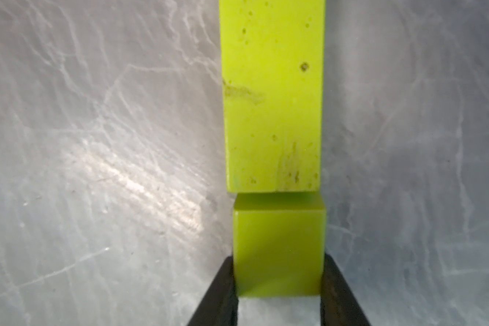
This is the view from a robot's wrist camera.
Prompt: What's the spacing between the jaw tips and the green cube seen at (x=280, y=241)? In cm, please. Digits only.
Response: 2.3

